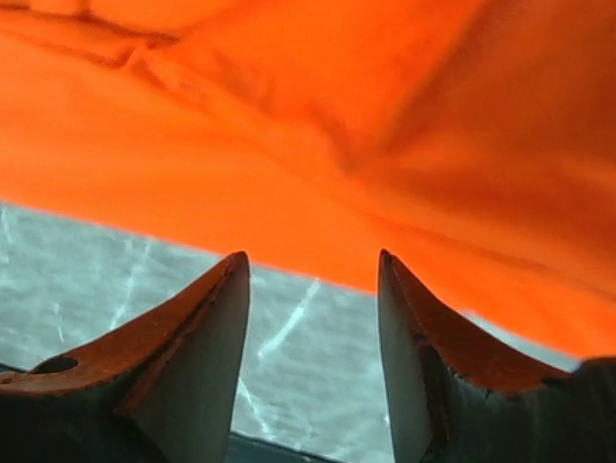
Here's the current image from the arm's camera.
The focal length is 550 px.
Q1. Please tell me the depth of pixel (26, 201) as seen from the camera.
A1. 251mm.

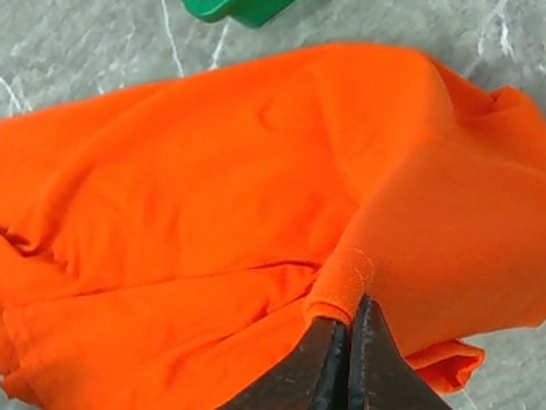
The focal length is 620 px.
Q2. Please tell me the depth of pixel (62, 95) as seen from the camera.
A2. 558mm.

